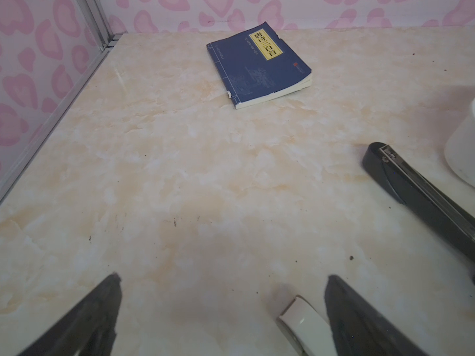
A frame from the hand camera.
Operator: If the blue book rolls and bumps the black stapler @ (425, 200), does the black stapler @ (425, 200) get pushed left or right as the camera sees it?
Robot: right
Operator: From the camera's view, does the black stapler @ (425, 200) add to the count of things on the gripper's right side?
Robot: yes
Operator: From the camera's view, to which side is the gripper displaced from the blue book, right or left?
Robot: left
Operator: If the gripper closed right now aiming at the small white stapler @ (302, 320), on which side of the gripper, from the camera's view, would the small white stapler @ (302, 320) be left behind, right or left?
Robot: right
